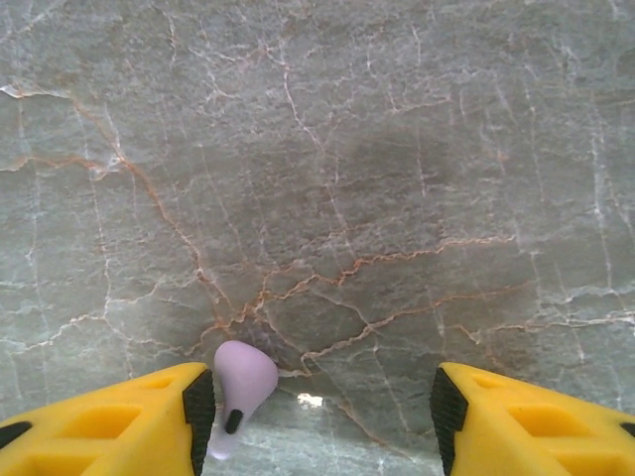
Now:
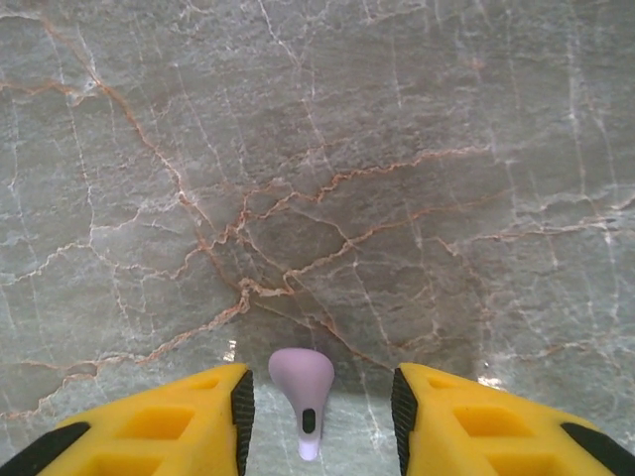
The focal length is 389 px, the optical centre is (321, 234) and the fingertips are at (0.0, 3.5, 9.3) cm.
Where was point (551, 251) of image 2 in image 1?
[577, 344]
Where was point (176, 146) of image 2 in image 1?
[196, 224]
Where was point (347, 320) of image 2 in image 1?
[366, 405]
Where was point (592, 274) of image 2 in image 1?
[621, 369]
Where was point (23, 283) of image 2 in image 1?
[33, 352]
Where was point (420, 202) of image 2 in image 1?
[442, 290]
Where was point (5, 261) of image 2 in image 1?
[16, 330]
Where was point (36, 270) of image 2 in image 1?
[47, 340]
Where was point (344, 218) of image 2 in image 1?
[365, 302]
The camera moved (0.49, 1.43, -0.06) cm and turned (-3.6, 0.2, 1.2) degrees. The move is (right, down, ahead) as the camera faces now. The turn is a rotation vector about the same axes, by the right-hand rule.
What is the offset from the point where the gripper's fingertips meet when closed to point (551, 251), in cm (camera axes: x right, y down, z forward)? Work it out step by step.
Same point in image 1: (577, 344)
Lens distortion: small
Without the rotation = (577, 344) rotated by (3.6, -0.2, -1.2) degrees = (573, 313)
Disparity in y = 313 − 251 = 62 px
Pixels from centre = 313 − 234 = 79 px
Depth = (focal length × move down − pixels from centre × move ahead) / disparity = (389 × 1.43 − 79 × (-0.06)) / 62 = (556.27 − (-4.74)) / 62 = 561.01 / 62 = 9.0 cm
Right of the camera = (x − centre x) × depth / focal length = (551 − 321) × 9.0 / 389 = 5.3 cm
Down from the camera = (y − centre y) × depth / focal length = (251 − 234) × 9.0 / 389 = 0.4 cm
Offset = (right, down, depth) − fingertips = (5.3, 0.4, 9.0) − (0.0, 3.5, 9.3) = (5.3, -3.1, -0.3) cm
Would closing now pinch that exact spot? no
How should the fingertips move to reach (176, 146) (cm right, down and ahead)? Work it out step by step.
Same point in image 1: (196, 224)
Lens distortion: small
Without the rotation = (196, 224) rotated by (3.6, -0.2, -1.2) degrees = (194, 202)
Disparity in y = 202 − 146 = 56 px
Pixels from centre = 202 − 234 = -32 px
Depth = (focal length × move down − pixels from centre × move ahead) / disparity = (389 × 1.43 − (-32) × (-0.06)) / 56 = (556.27 − 1.92) / 56 = 554.35 / 56 = 9.9 cm
Right of the camera = (x − centre x) × depth / focal length = (176 − 321) × 9.9 / 389 = -3.7 cm
Down from the camera = (y − centre y) × depth / focal length = (146 − 234) × 9.9 / 389 = -2.2 cm
Offset = (right, down, depth) − fingertips = (-3.7, -2.2, 9.9) − (0.0, 3.5, 9.3) = (-3.7, -5.7, 0.6) cm
Would closing now pinch that exact spot? no
